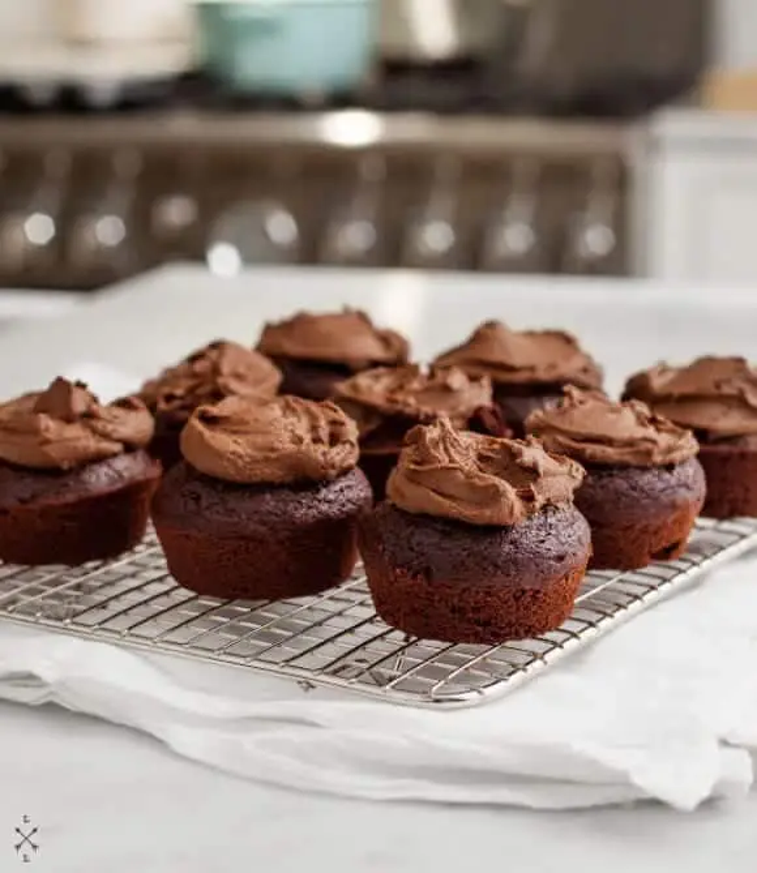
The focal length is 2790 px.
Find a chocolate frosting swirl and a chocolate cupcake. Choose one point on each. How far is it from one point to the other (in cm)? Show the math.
Chocolate frosting swirl: pixel (478, 476), depth ≈ 85.3 cm
Chocolate cupcake: pixel (475, 539), depth ≈ 85.7 cm
Offset across the image ≈ 1.9 cm
Depth offset = 85.7 - 85.3 = 0.4 cm
Total distance = √(offset across the image² + depth offset²) = √(1.9² + 0.4²) = 1.9 cm
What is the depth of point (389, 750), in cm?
78.1
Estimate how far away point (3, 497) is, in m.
0.921
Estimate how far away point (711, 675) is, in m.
0.827
